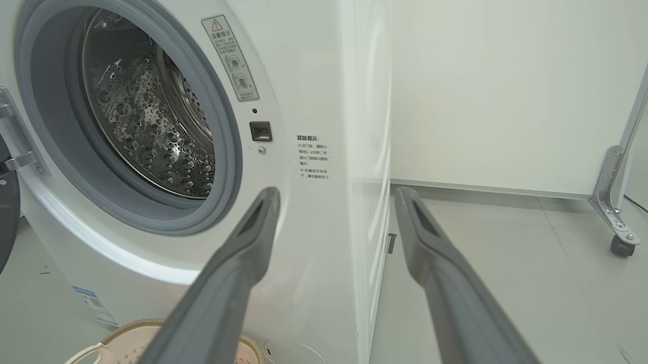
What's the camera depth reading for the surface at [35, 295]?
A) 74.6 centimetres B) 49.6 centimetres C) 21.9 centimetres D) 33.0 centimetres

A

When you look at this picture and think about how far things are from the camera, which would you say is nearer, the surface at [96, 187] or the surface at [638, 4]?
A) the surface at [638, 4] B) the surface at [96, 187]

B

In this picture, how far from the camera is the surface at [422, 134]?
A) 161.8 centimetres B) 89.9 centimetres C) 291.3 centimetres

B

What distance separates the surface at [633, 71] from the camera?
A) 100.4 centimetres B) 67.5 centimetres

B

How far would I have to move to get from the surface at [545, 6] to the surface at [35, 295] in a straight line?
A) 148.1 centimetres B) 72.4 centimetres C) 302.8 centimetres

A

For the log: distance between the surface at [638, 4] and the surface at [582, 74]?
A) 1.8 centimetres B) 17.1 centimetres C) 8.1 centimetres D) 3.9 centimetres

B

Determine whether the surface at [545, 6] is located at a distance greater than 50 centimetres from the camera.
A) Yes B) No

A

